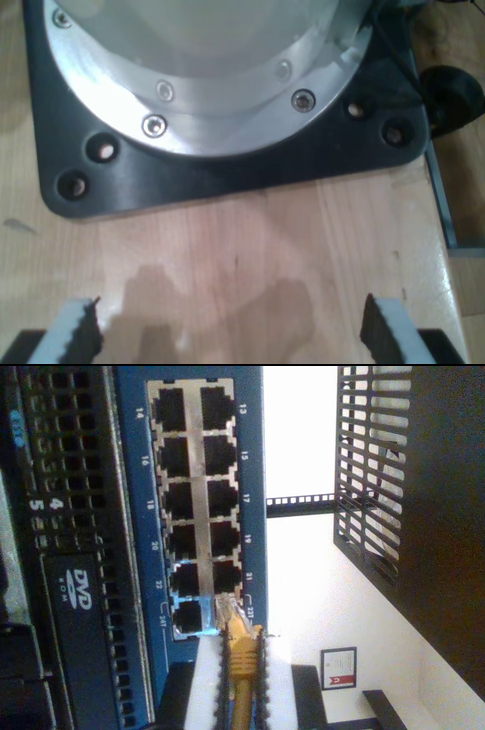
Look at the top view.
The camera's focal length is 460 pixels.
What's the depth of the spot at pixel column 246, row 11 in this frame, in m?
About 0.110 meters from the camera.

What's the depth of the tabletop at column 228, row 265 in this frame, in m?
About 0.172 meters from the camera.

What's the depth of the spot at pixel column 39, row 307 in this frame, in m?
About 0.171 meters from the camera.

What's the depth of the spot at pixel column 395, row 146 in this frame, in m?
About 0.174 meters from the camera.

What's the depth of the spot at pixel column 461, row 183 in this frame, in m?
About 0.871 meters from the camera.

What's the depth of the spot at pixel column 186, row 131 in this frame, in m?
About 0.163 meters from the camera.

